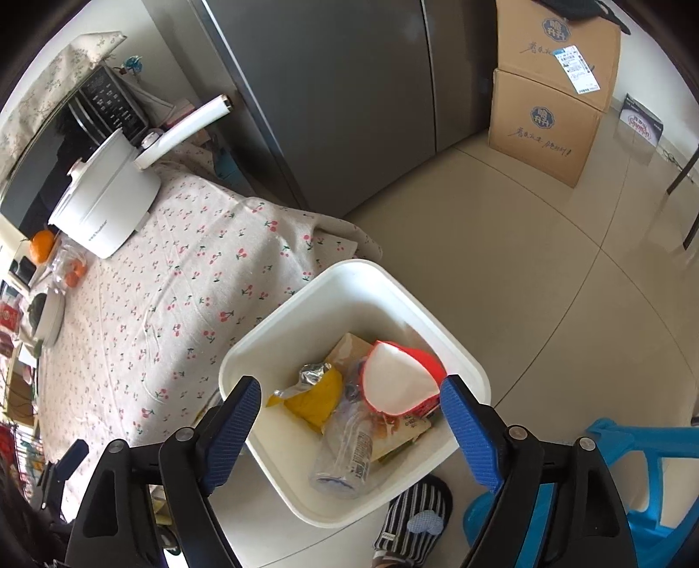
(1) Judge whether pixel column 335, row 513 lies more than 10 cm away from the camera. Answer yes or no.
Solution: Yes
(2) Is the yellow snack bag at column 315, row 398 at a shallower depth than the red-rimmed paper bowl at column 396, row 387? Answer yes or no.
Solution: No
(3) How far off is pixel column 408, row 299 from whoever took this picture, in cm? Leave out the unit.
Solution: 26.2
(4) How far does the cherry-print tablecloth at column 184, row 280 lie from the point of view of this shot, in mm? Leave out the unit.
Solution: 278
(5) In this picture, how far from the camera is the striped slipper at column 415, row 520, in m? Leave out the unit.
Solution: 0.319
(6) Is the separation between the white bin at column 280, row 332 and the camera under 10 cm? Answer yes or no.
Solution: No
